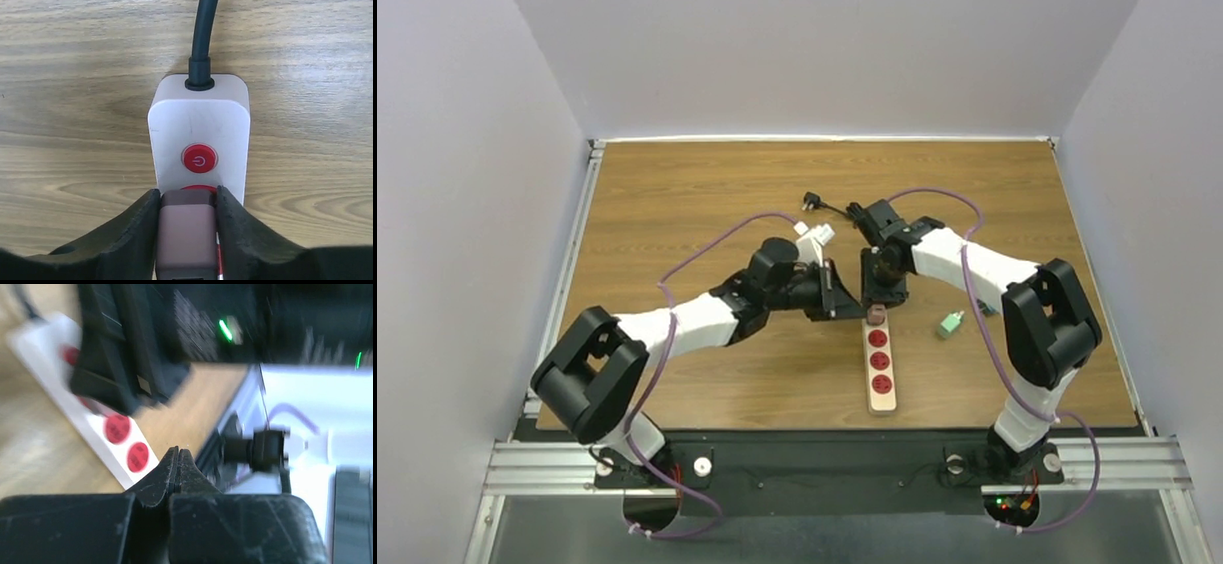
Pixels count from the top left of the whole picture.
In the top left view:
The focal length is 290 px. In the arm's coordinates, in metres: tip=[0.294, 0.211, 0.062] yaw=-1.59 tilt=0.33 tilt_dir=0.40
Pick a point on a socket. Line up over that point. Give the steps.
Socket: pixel (198, 129)
Where the gripper would land: (187, 195)
Gap right in the image ≈ 0.005 m
Gap up in the image ≈ 0.036 m
Image right, in the arm's axes = (cos(yaw), sin(yaw)) = (cos(-1.59), sin(-1.59)) = (-0.019, -1.000)
Image up, in the arm's axes = (-sin(yaw), cos(yaw)) = (1.000, -0.019)
Move = gap right × image right + gap up × image up = 0.005 × (-0.019, -1.000) + 0.036 × (1.000, -0.019) = (0.036, -0.006) m
New position = tip + move = (0.294, 0.211) + (0.036, -0.006) = (0.330, 0.205) m
Length of the move = √(0.036² + (-0.006)²) = 0.036 m
Lined up already (within 0.02 m)? 0.036 ≥ 0.02, so no
